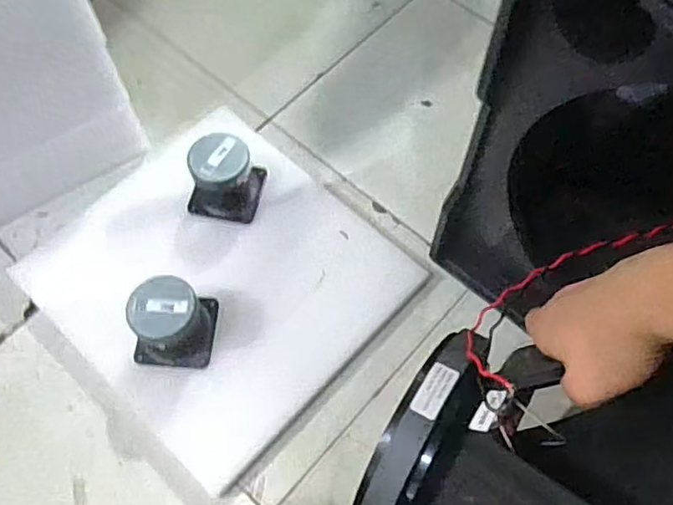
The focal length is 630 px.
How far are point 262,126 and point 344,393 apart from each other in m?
0.422

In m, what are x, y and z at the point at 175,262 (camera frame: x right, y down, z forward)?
(-0.214, 0.013, 0.854)

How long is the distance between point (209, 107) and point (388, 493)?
2.507 ft

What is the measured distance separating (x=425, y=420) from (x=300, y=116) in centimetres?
67.8

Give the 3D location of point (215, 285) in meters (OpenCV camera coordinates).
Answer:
(-0.157, 0.043, 0.832)

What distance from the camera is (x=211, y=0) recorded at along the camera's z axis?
42.47 inches

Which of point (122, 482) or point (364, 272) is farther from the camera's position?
point (364, 272)

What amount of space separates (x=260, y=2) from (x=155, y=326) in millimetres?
628

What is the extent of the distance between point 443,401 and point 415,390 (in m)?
0.022

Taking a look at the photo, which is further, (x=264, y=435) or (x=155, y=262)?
(x=155, y=262)

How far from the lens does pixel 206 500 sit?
2.449 feet

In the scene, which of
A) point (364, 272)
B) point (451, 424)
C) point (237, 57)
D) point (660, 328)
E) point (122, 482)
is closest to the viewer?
point (660, 328)

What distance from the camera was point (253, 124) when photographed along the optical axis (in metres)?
0.965

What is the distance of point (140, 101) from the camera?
101.9cm

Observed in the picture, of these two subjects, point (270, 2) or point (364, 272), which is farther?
point (270, 2)

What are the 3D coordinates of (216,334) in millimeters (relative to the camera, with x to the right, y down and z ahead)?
(-151, 105, 811)

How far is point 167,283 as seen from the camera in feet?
2.417

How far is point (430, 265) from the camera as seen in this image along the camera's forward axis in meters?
0.881

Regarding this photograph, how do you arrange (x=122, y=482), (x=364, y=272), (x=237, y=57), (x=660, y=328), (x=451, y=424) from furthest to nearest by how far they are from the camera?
(x=237, y=57), (x=364, y=272), (x=122, y=482), (x=451, y=424), (x=660, y=328)

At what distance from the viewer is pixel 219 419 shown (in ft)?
2.553

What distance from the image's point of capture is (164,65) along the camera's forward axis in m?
1.047

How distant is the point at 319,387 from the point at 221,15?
656 mm

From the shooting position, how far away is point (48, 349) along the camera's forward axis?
82.7 centimetres
